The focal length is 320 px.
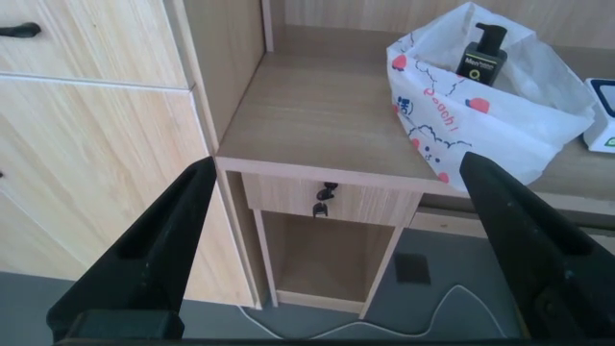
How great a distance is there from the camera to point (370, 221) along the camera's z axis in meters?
0.569

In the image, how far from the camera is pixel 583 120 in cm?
39.0

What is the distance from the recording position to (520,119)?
385mm

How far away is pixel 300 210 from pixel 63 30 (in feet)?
1.342

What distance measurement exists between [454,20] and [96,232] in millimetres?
859

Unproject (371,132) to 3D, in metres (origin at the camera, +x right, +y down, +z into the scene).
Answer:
(0.106, -0.080, 0.514)

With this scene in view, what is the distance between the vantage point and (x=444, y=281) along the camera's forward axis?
3.548 feet

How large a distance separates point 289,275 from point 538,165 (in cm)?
72.9

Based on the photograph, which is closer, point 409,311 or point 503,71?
point 503,71

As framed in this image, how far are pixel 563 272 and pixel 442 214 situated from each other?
48.8 centimetres

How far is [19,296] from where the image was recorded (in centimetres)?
107.9

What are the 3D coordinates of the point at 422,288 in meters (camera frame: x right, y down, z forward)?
(0.392, 0.363, 1.066)

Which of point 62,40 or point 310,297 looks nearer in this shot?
point 62,40

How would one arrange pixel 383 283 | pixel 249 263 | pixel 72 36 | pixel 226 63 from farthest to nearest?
pixel 383 283 → pixel 249 263 → pixel 226 63 → pixel 72 36

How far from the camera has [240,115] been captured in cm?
53.6

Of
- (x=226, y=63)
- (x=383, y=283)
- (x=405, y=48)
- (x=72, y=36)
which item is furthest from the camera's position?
(x=383, y=283)

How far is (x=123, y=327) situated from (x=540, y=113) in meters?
0.459

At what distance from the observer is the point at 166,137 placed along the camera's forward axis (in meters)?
0.465

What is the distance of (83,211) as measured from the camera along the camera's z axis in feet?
2.196

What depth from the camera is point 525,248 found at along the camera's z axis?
90 mm

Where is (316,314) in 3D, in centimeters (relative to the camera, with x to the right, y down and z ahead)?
(3.3, 42.9, 101.5)

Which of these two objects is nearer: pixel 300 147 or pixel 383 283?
pixel 300 147

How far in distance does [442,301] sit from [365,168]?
0.798 meters
